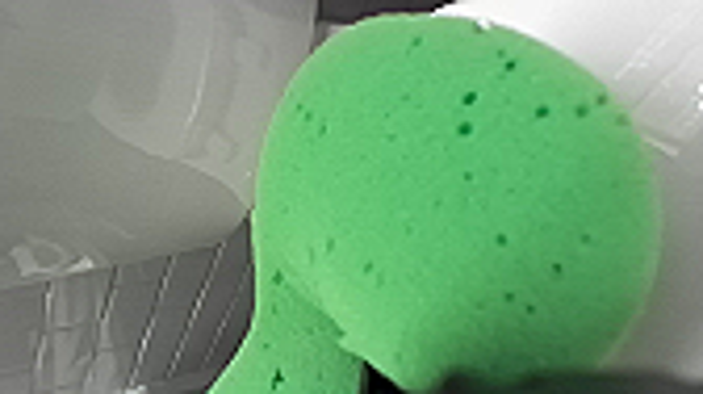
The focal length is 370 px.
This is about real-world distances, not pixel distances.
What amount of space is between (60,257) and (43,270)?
19 mm

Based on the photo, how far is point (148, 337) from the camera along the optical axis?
712 millimetres

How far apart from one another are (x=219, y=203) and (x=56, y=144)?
0.458 feet

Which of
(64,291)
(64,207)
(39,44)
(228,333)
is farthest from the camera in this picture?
(228,333)

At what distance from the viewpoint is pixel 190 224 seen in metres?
0.36

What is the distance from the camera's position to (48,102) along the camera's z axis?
233mm

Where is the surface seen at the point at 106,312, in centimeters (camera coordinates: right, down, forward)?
(-39.6, 18.9, 61.3)

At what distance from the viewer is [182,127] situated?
11.52 inches

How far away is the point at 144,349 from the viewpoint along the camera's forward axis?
0.73 meters

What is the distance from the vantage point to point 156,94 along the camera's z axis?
10.59 inches

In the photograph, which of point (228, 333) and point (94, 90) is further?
point (228, 333)

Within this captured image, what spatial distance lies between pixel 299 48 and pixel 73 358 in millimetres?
672

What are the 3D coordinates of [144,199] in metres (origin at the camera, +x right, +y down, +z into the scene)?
(-0.170, -0.001, 0.314)

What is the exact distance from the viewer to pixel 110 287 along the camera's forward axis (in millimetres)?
588

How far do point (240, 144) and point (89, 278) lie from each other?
1.334 ft

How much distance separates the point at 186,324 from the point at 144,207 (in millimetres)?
523

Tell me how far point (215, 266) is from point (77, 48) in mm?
524

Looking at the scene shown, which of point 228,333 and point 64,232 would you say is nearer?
point 64,232

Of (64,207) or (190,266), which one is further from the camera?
(190,266)

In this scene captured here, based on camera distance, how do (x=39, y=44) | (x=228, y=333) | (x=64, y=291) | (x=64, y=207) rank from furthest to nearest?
1. (x=228, y=333)
2. (x=64, y=291)
3. (x=64, y=207)
4. (x=39, y=44)

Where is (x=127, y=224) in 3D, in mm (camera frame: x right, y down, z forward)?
(-190, 21, 324)

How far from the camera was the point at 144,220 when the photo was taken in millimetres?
330

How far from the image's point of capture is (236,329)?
872 millimetres
